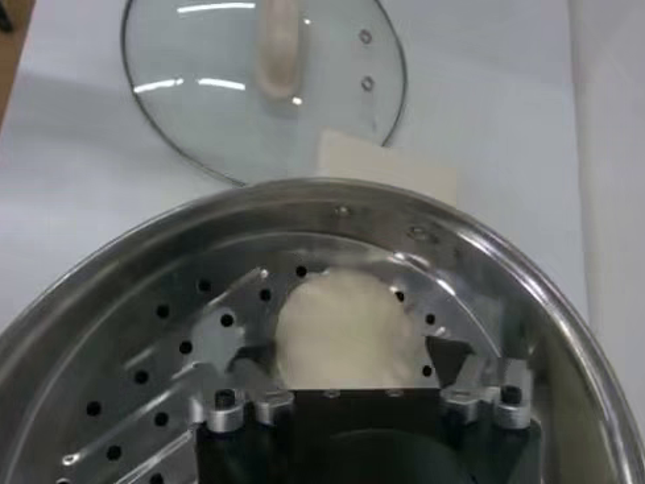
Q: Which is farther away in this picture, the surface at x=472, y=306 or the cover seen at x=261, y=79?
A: the cover seen at x=261, y=79
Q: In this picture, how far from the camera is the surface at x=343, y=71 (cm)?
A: 46.5 cm
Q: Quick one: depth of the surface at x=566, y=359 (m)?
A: 0.239 m
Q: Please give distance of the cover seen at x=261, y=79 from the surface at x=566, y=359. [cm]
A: 34.5 cm
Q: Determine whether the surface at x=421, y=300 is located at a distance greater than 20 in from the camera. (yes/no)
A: no
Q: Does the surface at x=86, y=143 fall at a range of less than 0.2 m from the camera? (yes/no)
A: no
